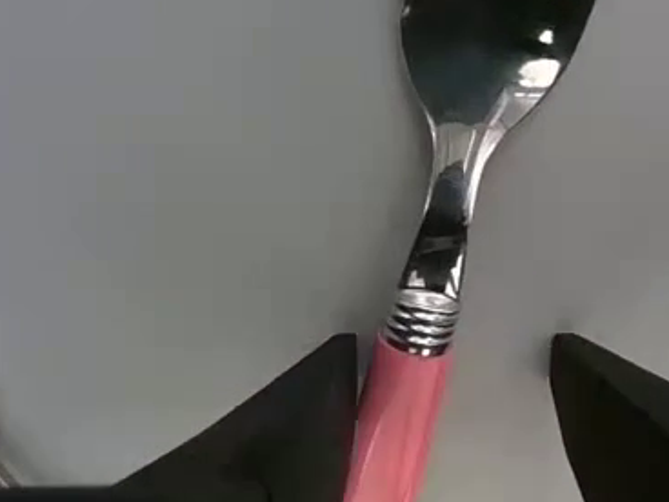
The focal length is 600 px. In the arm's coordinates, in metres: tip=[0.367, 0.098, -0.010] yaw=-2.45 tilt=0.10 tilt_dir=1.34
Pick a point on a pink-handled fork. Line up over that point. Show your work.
Pink-handled fork: at (426, 286)
Going straight down, the gripper lands at: (474, 368)
Offset right in the picture: about -0.008 m
Offset up in the picture: about 0.021 m
Picture right, in the arm's axes = (cos(yaw), sin(yaw)) = (cos(-2.45), sin(-2.45)) = (-0.770, -0.638)
Picture up, in the arm's axes = (-sin(yaw), cos(yaw)) = (0.638, -0.770)
Move = offset right * picture right + offset up * picture up = -0.008 * (-0.770, -0.638) + 0.021 * (0.638, -0.770) = (0.020, -0.011) m
New position = tip + move = (0.367, 0.098) + (0.020, -0.011) = (0.387, 0.087) m
Length of the move = sqrt(0.020^2 + (-0.011)^2) = 0.023 m
Lined up to begin with (within 0.02 m)? 0.023 >= 0.02, so no
